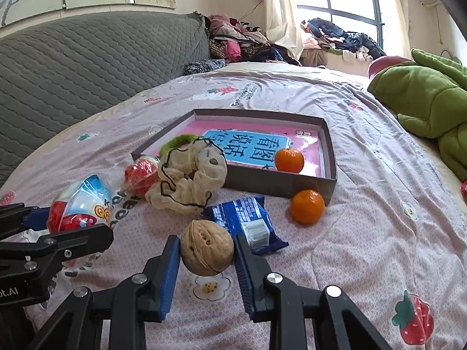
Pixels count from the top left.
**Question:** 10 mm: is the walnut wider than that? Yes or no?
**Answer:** yes

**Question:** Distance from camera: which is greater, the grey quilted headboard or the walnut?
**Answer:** the grey quilted headboard

